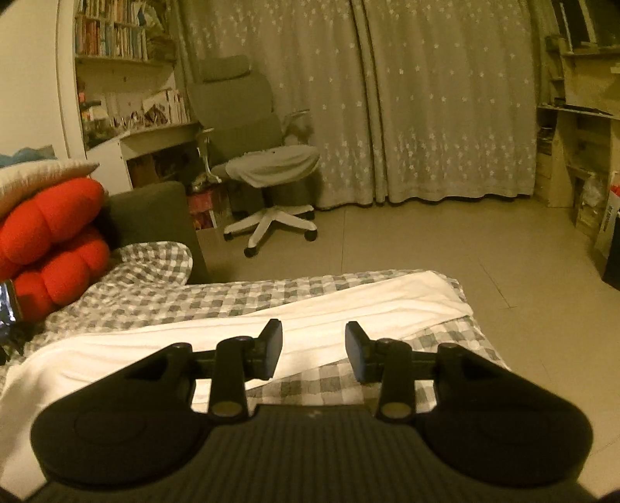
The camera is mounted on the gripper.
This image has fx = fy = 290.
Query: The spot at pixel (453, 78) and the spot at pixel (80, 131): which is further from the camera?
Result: The spot at pixel (453, 78)
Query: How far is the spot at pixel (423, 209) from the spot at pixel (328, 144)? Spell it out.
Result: Seventy-one centimetres
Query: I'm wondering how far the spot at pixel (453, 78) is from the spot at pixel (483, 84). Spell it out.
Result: Twenty centimetres
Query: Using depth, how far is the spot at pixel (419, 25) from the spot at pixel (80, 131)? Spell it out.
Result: One hundred eighty-nine centimetres
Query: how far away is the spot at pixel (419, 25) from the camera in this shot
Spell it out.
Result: One hundred twenty centimetres
